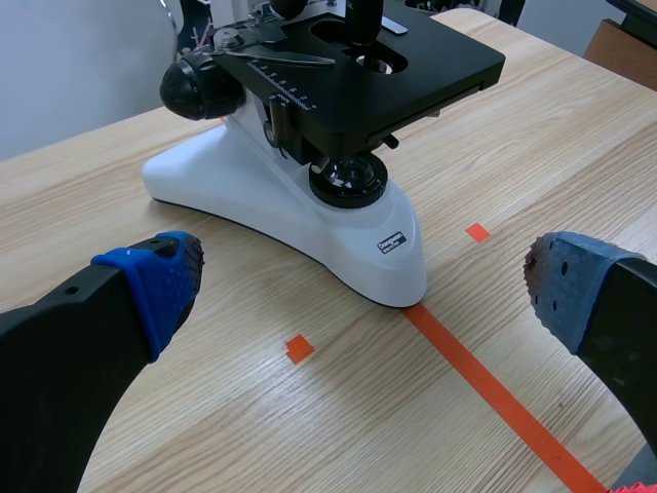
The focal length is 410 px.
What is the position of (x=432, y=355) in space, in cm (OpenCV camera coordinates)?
(8.1, 8.2, 32.4)

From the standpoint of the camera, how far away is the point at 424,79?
24.9cm

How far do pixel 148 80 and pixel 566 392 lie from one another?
1.464 m

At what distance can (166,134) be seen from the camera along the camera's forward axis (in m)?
0.490

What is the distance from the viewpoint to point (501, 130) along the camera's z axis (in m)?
0.512

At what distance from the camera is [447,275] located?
0.372m

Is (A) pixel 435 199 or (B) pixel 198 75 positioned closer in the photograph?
(B) pixel 198 75

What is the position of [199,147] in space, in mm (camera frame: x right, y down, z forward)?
(-127, -102, 385)

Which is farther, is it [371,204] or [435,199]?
[435,199]

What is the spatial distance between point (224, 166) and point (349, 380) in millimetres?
219

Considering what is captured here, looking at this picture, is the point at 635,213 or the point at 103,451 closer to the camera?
the point at 103,451

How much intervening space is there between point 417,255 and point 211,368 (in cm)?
18.6

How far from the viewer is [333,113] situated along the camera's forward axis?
0.228 m

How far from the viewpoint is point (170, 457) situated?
0.274 meters

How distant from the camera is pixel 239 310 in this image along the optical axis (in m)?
0.344

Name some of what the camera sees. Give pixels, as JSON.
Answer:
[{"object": "diaphragm", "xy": [352, 164]}]

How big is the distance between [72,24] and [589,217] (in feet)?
4.448

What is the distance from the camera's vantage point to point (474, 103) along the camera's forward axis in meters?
0.547
